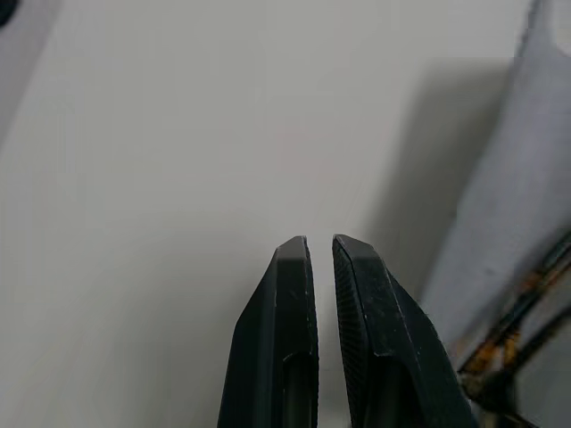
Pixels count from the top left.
> ok so the spot at pixel <434, 338> and the spot at pixel <559, 245>, which one is further away from the camera in this shot
The spot at pixel <559, 245>.
> If I'm looking through this camera, how far away is the spot at pixel <551, 134>? A rough figure will do. Write numbers in words.
Twelve centimetres.
> Is the spot at pixel <505, 302> more than 5.6 centimetres from where the picture was taken? (yes/no)
Yes.
> Let me know whether the spot at pixel <478, 170> is farther from the camera than 9 centimetres. (yes/no)
Yes.
> depth from camera for the spot at pixel <292, 262>
A rough figure will do. Write numbers in words.
Eight centimetres.
> Looking at this photo, what's the depth of the spot at pixel <541, 350>? A rough figure will do. Write numbers in words.
Eleven centimetres.
